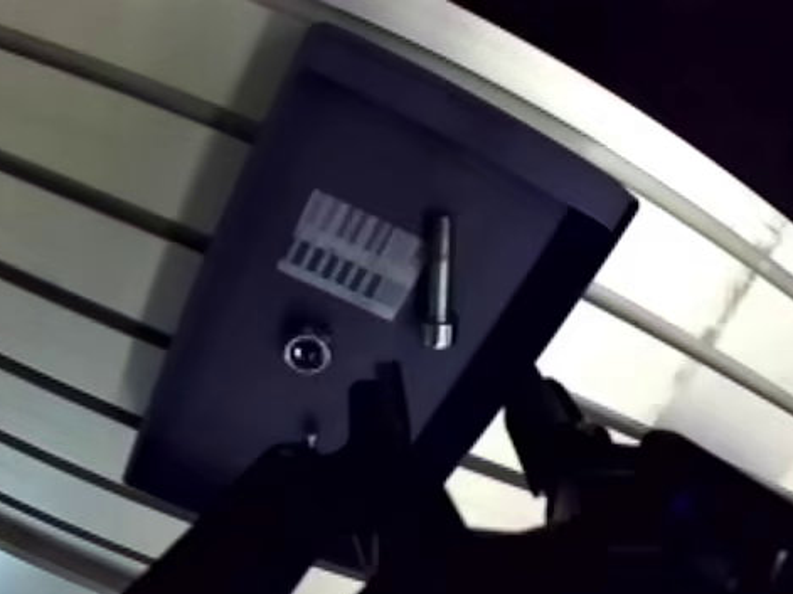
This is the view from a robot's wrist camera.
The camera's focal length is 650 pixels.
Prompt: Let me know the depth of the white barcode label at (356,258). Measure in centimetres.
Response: 24.3 cm

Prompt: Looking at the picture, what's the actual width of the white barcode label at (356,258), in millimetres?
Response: 35 mm

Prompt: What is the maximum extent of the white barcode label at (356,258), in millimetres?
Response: 51 mm

